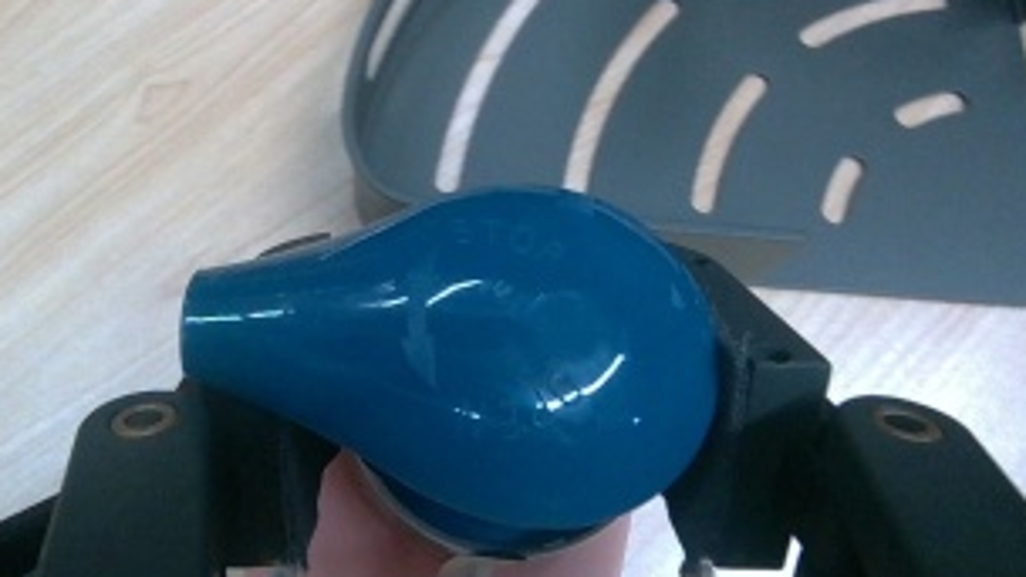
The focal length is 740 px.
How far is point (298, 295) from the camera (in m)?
0.080
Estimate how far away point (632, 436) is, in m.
0.076
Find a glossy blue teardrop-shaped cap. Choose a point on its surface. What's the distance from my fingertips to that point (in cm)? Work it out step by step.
Where the fingertips would meet: pixel (477, 286), depth ~ 11.2 cm
Glossy blue teardrop-shaped cap: pixel (477, 339), depth ~ 7.6 cm
Forward = object depth - fingertip depth = 7.6 - 11.2 = -3.6 cm
Right of the fingertips ~ -0.3 cm
Down from the fingertips ~ 0.5 cm
Distance = sqrt(forward**2 + right**2 + down**2) = sqrt((-3.6)**2 + (-0.3)**2 + 0.5**2) = 3.6 cm
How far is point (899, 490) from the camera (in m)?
0.062
